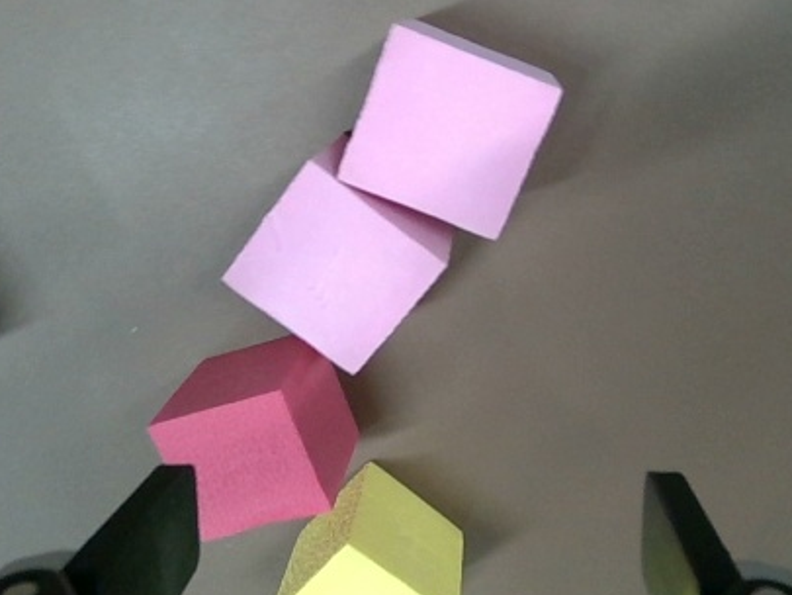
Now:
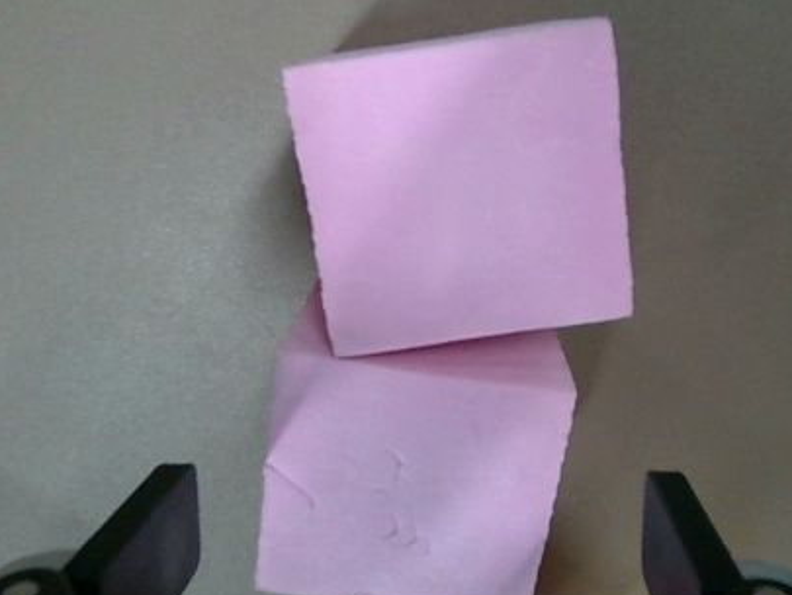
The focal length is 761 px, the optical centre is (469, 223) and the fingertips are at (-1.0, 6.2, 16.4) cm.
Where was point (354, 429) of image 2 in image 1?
[324, 222]
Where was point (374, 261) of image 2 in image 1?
[384, 141]
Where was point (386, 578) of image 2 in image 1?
[294, 310]
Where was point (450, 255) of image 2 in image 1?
[425, 159]
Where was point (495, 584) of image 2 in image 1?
[347, 347]
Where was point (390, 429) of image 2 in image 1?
[343, 233]
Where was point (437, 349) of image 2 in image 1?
[390, 203]
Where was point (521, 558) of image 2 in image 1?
[368, 340]
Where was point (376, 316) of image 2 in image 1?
[369, 169]
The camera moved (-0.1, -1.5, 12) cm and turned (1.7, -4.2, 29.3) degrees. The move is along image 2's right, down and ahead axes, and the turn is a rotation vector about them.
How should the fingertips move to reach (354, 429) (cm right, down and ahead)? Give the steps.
Same point in image 1: (324, 222)
Lens distortion: small
With the camera's turn undone = (324, 222) rotated by (-1.7, 4.2, -29.3) degrees = (402, 300)
Parallax in y = 300 - 429 = -129 px
Pixels from centre = 300 - 223 = 77 px
Depth = (focal length * move down - pixels from centre * move ahead) / parallax = (761 * (-1.5) - 77 * 12) / (-129) = (-1141.5 - 924) / (-129) = -2065.5 / (-129) = 16.0 cm
Right of the camera = (x - centre x) * depth / focal length = (354 - 469) * 16.0 / 761 = -2.4 cm
Down from the camera = (y - centre y) * depth / focal length = (429 - 223) * 16.0 / 761 = 4.3 cm
From the fingertips = (right, down, depth) - fingertips = (-2.4, 4.3, 16.0) - (-1.0, 6.2, 16.4) = (-1.4, -1.9, -0.4) cm
Between the fingers? no
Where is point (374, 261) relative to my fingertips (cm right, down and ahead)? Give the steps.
Same point in image 1: (384, 141)
Lens distortion: small
With the camera's turn undone = (384, 141) rotated by (-1.7, 4.2, -29.3) degrees = (415, 201)
Parallax in y = 201 - 261 = -60 px
Pixels from centre = 201 - 223 = -22 px
Depth = (focal length * move down - pixels from centre * move ahead) / parallax = (761 * (-1.5) - (-22) * 12) / (-60) = (-1141.5 - (-264)) / (-60) = -877.5 / (-60) = 14.6 cm
Right of the camera = (x - centre x) * depth / focal length = (374 - 469) * 14.6 / 761 = -1.8 cm
Down from the camera = (y - centre y) * depth / focal length = (261 - 223) * 14.6 / 761 = 0.7 cm
From the fingertips = (right, down, depth) - fingertips = (-1.8, 0.7, 14.6) - (-1.0, 6.2, 16.4) = (-0.8, -5.5, -1.8) cm
Between the fingers? no
